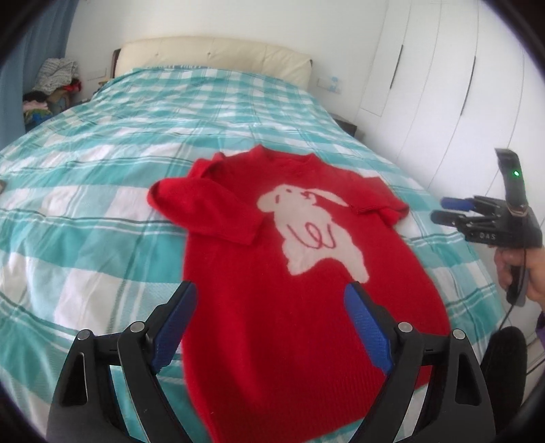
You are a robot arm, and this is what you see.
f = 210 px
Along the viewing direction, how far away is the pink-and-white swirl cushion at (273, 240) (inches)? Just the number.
No pink-and-white swirl cushion in view.
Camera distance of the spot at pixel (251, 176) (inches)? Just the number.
14.7
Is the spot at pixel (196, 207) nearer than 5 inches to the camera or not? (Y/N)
N.
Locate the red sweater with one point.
(273, 307)
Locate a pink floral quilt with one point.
Pink floral quilt not visible.
